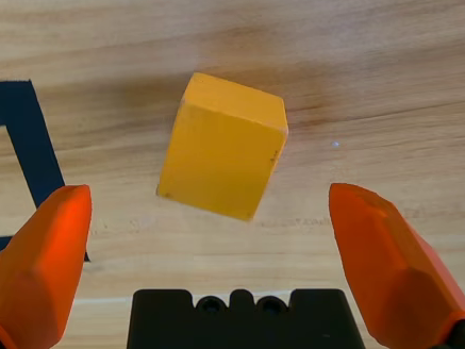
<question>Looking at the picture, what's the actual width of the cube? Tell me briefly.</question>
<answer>roughly 38 mm</answer>
